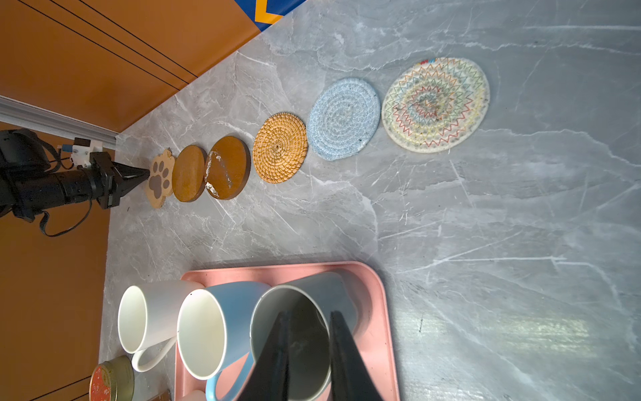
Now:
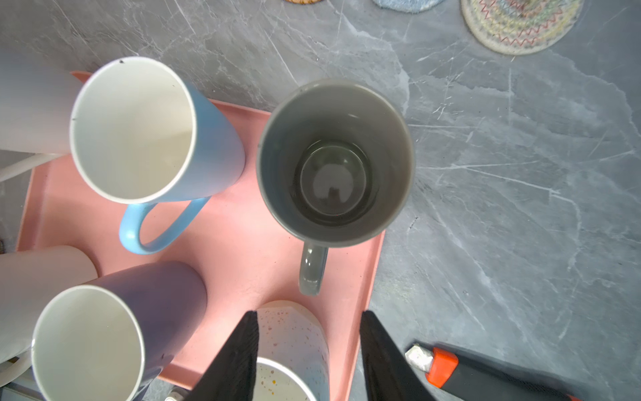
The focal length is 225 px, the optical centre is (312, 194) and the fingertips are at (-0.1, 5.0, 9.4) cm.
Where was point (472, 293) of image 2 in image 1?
[516, 396]
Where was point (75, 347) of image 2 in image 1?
out of view
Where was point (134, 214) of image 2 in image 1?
[211, 383]
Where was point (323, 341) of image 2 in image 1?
out of view
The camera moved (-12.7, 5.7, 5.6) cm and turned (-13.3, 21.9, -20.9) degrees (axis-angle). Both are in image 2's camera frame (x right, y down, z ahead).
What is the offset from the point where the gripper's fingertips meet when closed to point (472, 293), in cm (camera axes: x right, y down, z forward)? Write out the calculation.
In image 1: (516, 396)
Lens distortion: small
Corrected for the turn = (516, 396) rotated by (13.3, -21.9, 20.9) degrees = (330, 323)
Parallax in x = 330 - 472 = -142 px
Pixels from centre = 330 - 312 = 18 px
Depth = (focal length * move right - pixels from centre * move ahead) / parallax = (225 * (-12.7) - 18 * 5.6) / (-142) = (-2857.5 - 100.8) / (-142) = -2958.3 / (-142) = 20.8 cm
Right of the camera: about 14.8 cm
Down from the camera: about 8.6 cm
From the fingertips = (right, down, depth) - fingertips = (14.8, 8.6, 20.8) - (-0.1, 5.0, 9.4) = (14.9, 3.6, 11.4) cm
Between the fingers? no
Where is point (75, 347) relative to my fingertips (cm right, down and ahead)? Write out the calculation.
In image 1: out of view, so can't triangulate
Estimated depth: about 17.5 cm
Right of the camera: about -18.5 cm
Down from the camera: about 11.2 cm
From the fingertips = (right, down, depth) - fingertips = (-18.5, 11.2, 17.5) - (-0.1, 5.0, 9.4) = (-18.4, 6.2, 8.1) cm
Between the fingers? no
